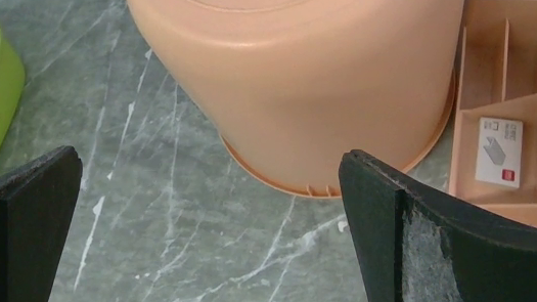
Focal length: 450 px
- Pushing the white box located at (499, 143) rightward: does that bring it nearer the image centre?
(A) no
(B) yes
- A
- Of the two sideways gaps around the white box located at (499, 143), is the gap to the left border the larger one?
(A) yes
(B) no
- A
